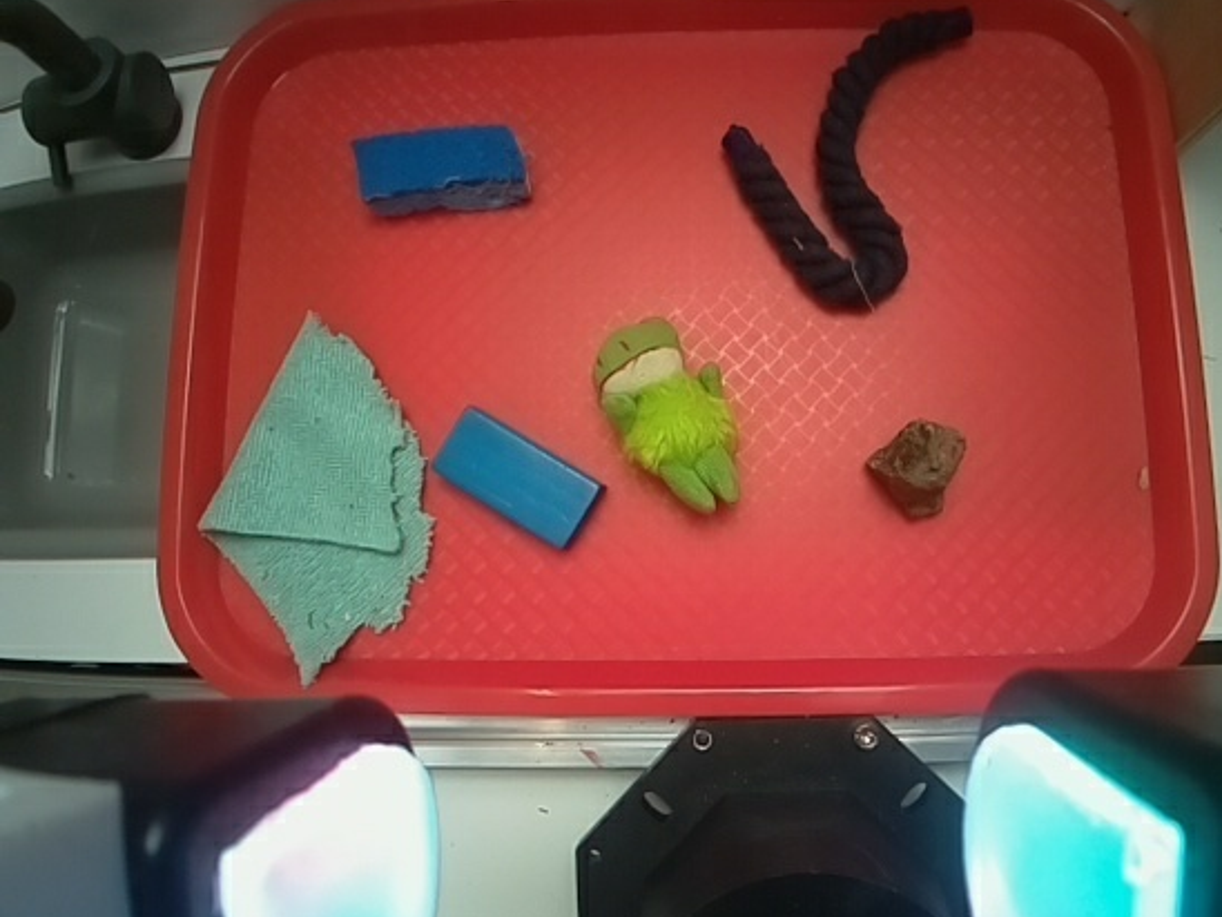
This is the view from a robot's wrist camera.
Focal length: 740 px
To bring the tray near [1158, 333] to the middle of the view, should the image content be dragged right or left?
Left.

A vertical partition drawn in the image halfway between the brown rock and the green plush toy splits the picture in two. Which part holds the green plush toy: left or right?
Left.

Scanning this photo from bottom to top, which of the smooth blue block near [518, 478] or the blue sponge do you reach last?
The blue sponge.

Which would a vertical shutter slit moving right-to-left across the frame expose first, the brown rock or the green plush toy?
The brown rock.

